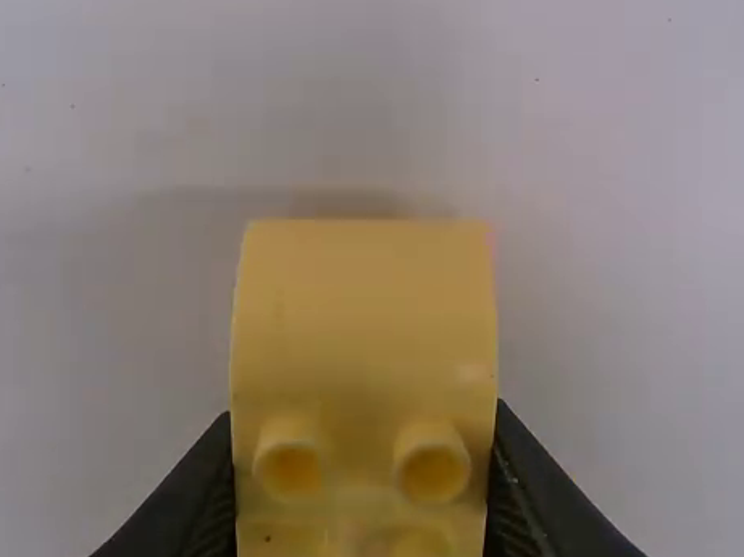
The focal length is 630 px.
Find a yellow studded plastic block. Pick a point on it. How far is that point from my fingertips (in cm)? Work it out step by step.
Where the fingertips would meet: at (357, 441), depth: about 9.5 cm
Yellow studded plastic block: at (363, 359), depth: about 7.4 cm
Ahead = object depth - fingertip depth = 7.4 - 9.5 = -2.1 cm
Right of the fingertips: about 0.1 cm
Down from the fingertips: about -1.7 cm
Distance = sqrt(ahead^2 + right^2 + down^2) = sqrt((-2.1)^2 + 0.1^2 + (-1.7)^2) = 2.7 cm
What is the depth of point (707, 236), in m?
0.106
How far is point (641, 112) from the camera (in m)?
0.102
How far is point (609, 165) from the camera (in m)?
0.103
